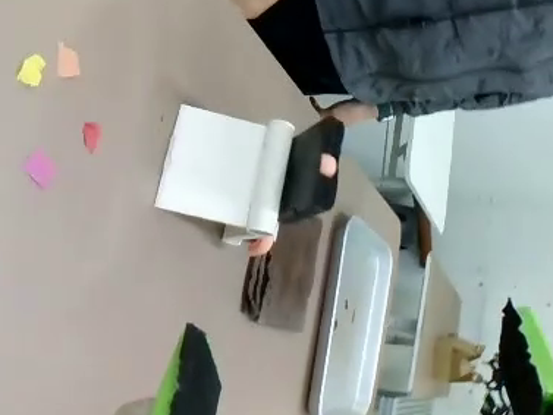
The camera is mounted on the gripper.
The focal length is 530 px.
Query: If I'm looking through this camera, how far away is point <115, 216>, in mm?
Result: ~430 millimeters
Query: If I'm looking through this camera, how far away is point <275, 280>, in mm?
Result: ~668 millimeters
Query: If I'm looking through this camera, how far away is point <448, 361>, in mm?
Result: ~2611 millimeters
Query: If I'm looking through this camera, how far away is point <471, 163>, in mm?
Result: ~3609 millimeters
Query: If I'm looking through this camera, how far away is point <408, 69>, in mm?
Result: ~794 millimeters
Query: If I'm looking through this camera, how far away is point <434, 295>, in mm?
Result: ~2322 millimeters
Query: Give the depth of point <200, 103> relative to the camera. In mm, please.
Result: ~526 millimeters
Query: How far would I have to move to get from point <115, 216> to point <471, 163> in a straight line, in mm?
Result: ~3542 millimeters
